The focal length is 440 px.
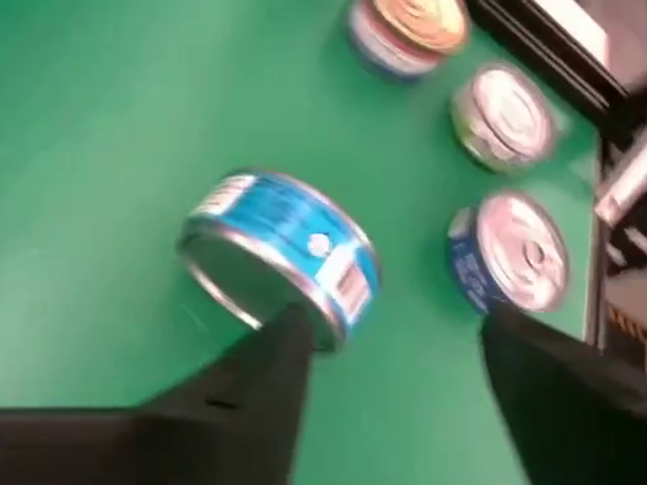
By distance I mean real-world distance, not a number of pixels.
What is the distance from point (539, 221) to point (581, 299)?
0.10 meters

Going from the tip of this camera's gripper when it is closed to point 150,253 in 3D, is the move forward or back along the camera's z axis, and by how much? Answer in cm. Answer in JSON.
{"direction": "forward", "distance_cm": 10.9}

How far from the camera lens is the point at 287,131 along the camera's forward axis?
0.27 m

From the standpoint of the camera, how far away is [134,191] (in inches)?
8.79

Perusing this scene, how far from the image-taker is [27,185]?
204 mm

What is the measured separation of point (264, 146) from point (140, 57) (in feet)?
0.27

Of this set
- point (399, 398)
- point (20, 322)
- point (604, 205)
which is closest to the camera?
point (20, 322)

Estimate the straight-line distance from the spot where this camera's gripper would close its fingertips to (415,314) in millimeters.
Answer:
168

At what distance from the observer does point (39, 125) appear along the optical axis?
21.5 centimetres

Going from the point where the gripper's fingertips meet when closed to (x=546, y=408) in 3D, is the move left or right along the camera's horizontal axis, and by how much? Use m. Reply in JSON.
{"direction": "right", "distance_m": 0.020}

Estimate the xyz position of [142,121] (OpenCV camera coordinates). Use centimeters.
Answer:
(-9.5, -6.4, 23.7)

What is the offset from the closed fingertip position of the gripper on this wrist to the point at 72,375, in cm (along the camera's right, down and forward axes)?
(-12.2, 3.5, 7.9)

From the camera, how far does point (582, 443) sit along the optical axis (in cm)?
6.2

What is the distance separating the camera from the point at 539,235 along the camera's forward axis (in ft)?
0.96

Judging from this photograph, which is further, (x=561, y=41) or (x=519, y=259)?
(x=561, y=41)

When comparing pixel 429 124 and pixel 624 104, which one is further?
pixel 624 104

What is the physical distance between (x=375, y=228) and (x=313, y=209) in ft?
0.40

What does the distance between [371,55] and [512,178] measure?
6.01 inches

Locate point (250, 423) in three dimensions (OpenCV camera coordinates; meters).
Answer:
(-0.010, 0.025, 0.061)

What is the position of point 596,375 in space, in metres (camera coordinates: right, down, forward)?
(0.042, 0.020, 0.063)

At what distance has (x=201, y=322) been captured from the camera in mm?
216

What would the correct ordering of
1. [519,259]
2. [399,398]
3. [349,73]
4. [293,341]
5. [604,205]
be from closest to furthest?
[293,341] → [399,398] → [519,259] → [349,73] → [604,205]

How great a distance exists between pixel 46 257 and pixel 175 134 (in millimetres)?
89

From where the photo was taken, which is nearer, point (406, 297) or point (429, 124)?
point (406, 297)

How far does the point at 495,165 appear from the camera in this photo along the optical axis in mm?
329

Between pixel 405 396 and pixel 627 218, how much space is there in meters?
0.43

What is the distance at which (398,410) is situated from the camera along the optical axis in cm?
24.4
